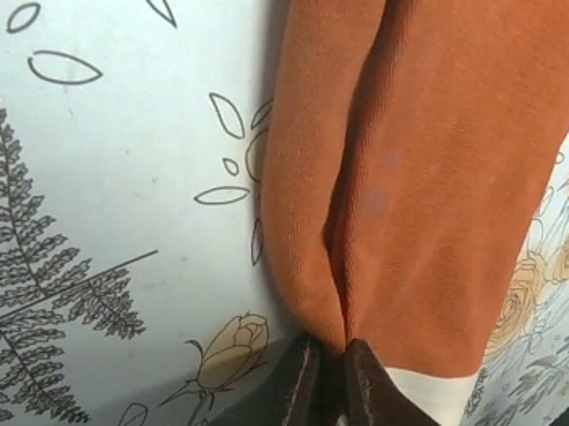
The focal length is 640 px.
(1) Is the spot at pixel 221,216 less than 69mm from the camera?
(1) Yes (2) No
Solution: (2)
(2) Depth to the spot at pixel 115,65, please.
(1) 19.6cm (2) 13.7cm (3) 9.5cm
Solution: (3)
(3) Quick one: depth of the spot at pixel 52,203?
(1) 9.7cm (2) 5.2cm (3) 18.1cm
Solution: (1)
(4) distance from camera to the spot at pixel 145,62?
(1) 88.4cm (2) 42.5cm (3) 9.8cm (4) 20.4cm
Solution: (3)
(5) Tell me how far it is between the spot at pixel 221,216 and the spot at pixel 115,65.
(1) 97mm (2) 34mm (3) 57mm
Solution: (2)
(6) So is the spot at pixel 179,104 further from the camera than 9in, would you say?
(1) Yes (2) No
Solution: (2)
